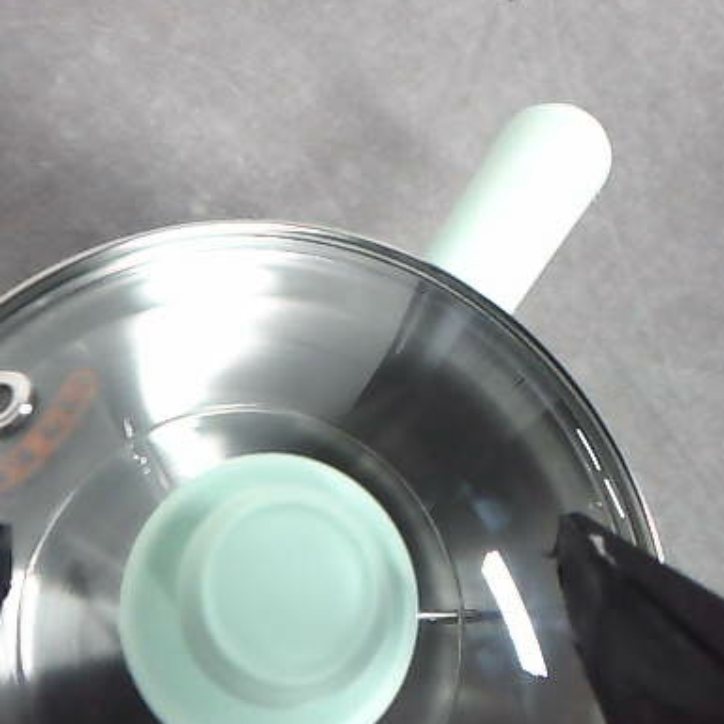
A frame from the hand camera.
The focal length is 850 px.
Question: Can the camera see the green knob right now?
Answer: Yes

